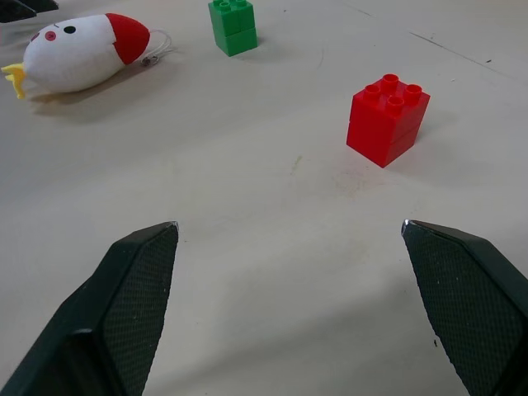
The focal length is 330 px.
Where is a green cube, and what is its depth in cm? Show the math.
Location: (233, 44)
Edge pixels: (216, 43), (256, 41)
Size in the image = sqrt((256 - 216)^2 + (43 - 41)^2) = 40 px
Physical size: about 3.7 cm
Distance from the camera = focal length * physical size / size in the image = 330 * 3.7 / 40 = 30.5 cm
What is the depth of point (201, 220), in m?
0.18
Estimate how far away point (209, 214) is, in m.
0.18
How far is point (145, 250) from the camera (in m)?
0.07
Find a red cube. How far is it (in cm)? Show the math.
Location: (388, 111)
Edge pixels: (370, 159), (398, 78)
Size in the image = sqrt((398 - 370)^2 + (159 - 78)^2) = 86 px
Physical size: about 4.6 cm
Distance from the camera = focal length * physical size / size in the image = 330 * 4.6 / 86 = 17.7 cm
